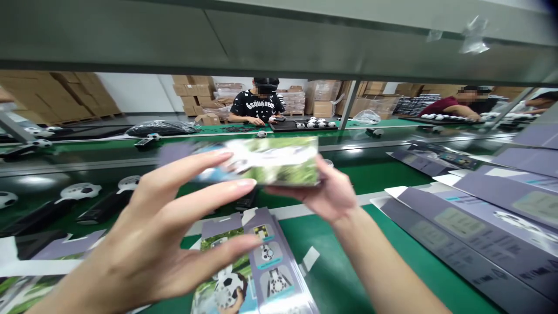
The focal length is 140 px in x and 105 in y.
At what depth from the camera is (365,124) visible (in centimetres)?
139.5

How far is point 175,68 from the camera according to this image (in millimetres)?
1000

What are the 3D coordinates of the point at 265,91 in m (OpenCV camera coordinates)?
(-0.152, -0.714, 1.163)

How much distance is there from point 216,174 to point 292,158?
0.112 m

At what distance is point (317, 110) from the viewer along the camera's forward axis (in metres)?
5.558

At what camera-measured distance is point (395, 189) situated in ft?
1.131

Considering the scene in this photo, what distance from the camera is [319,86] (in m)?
5.277

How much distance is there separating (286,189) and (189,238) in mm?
247

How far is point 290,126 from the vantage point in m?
1.226

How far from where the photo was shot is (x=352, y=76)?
3.138ft

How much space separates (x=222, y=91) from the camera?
5524 millimetres

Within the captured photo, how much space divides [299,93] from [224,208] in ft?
19.309

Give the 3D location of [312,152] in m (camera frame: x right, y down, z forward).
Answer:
(0.036, -0.003, 0.166)

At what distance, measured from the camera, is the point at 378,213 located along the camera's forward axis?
36.4cm

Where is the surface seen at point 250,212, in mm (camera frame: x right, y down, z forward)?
(-76, 179, 315)

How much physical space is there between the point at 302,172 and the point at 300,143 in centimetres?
4.7
